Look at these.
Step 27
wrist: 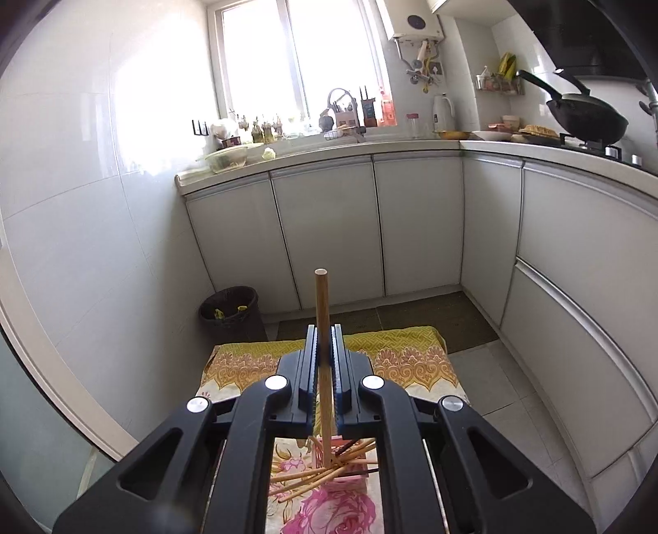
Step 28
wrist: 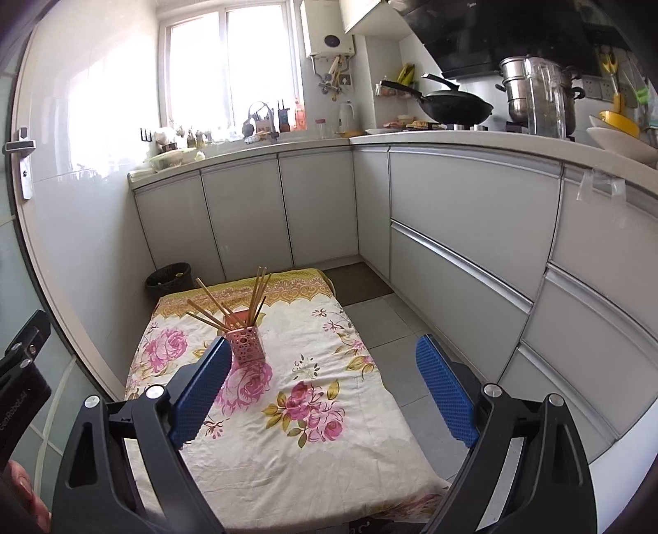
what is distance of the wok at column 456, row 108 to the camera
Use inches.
28.3 inches
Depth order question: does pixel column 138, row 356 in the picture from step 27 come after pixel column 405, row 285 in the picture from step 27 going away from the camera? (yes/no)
No
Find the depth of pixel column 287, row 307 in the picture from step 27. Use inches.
47.3 inches
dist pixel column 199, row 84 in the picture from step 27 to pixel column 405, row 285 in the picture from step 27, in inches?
63.8 inches
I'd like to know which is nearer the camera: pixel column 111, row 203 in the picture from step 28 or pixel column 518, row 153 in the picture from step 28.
Pixel column 518, row 153 in the picture from step 28
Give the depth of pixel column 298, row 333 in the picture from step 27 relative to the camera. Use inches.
46.7 inches
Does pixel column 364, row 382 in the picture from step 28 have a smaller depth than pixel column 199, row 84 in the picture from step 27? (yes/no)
Yes
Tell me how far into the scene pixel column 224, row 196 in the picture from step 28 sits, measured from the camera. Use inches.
46.7 inches
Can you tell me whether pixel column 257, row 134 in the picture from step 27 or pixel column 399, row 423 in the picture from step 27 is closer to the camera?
Pixel column 399, row 423 in the picture from step 27
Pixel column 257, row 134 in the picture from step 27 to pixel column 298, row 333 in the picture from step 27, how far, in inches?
46.2 inches
